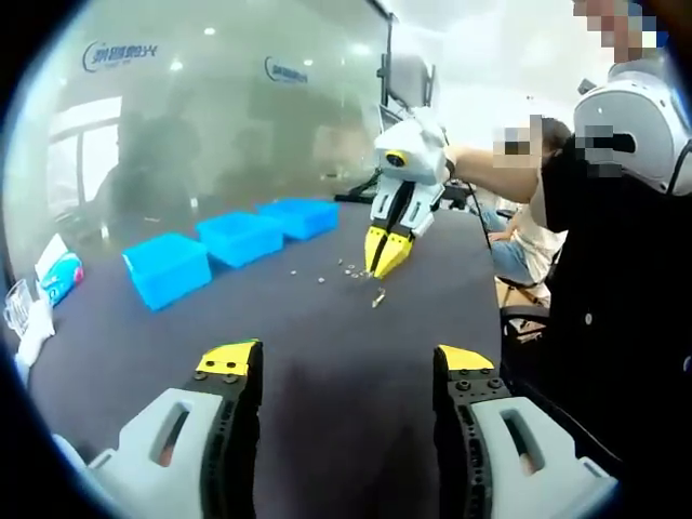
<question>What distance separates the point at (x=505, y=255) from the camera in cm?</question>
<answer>104.7 cm.</answer>
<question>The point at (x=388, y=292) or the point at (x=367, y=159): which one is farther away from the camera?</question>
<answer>The point at (x=367, y=159).</answer>
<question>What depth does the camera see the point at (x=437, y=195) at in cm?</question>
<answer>24.8 cm.</answer>
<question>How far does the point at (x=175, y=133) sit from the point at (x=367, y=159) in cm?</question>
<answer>104.6 cm.</answer>
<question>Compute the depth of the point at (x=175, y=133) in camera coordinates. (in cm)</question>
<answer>40.2 cm.</answer>
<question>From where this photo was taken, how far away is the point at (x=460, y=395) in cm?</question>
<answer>6.5 cm.</answer>
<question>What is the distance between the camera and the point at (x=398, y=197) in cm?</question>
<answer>27.9 cm.</answer>
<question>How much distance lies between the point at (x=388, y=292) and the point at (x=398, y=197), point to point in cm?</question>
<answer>11.9 cm.</answer>
